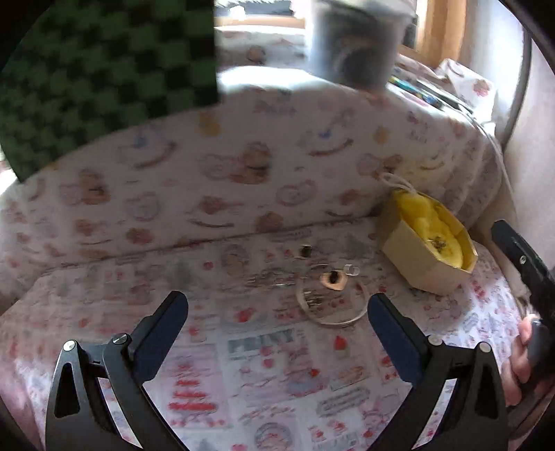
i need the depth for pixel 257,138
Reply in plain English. Its depth is about 13.5 cm.
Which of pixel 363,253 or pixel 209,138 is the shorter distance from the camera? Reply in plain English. That would be pixel 209,138.
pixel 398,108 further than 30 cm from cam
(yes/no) no
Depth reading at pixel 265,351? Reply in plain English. I'd estimate 14.8 cm.
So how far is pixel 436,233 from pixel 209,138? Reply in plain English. Estimated: 25.4 cm.
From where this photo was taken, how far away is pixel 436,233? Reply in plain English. 20.0 cm from the camera.
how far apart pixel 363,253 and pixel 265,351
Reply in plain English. 13.7 cm or so.
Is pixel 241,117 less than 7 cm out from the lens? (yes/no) no
